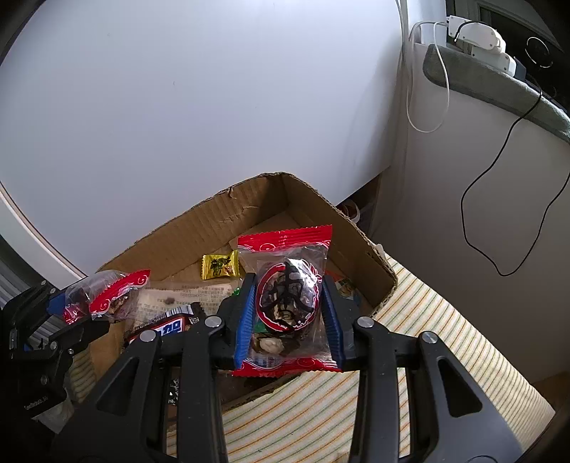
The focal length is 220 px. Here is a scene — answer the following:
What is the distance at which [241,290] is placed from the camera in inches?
3.80

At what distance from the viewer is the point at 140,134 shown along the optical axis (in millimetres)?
157

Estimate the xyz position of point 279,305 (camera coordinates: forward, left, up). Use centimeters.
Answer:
(9.7, 0.3, -3.7)

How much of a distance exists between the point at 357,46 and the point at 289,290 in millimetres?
337

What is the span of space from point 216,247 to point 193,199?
0.203ft

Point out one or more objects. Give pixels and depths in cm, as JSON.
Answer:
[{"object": "dark blue-lettered bar", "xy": [171, 326], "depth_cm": 13.3}, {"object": "similar red-edged packet", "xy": [287, 296], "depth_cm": 9.8}, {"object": "yellow candy", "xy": [219, 265], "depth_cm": 21.7}, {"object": "open cardboard box", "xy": [249, 214], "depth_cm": 24.0}, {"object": "pale packet", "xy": [185, 296], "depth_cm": 17.2}, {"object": "striped cloth", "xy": [436, 312], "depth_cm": 15.9}]

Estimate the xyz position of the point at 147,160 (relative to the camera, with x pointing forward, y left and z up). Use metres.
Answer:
(0.176, 0.135, 0.063)

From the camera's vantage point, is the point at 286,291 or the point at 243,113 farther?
the point at 243,113

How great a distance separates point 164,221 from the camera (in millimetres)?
225

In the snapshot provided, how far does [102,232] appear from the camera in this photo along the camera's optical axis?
0.579 feet

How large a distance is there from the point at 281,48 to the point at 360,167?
287 mm

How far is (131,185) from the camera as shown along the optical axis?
0.18 metres

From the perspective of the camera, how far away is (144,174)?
181 mm

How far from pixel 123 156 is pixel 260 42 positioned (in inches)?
6.96

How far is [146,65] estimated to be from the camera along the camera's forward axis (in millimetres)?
121

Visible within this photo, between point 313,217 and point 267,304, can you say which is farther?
point 313,217

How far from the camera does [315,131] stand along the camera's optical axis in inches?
11.44

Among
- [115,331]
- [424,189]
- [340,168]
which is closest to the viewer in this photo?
[115,331]
